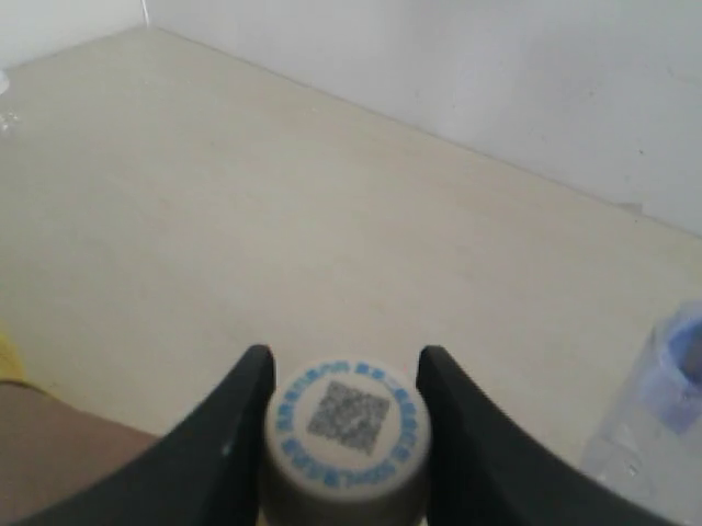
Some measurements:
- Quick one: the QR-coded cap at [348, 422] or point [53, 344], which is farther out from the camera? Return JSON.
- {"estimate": "point [53, 344]"}
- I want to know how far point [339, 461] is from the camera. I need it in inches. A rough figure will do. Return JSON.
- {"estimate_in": 3}
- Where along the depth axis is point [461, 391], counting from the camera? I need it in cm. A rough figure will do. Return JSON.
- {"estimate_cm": 10}
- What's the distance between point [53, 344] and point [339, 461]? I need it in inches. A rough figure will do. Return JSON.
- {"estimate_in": 16}
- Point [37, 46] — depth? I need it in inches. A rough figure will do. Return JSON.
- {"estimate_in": 33}
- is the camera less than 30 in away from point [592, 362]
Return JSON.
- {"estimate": true}
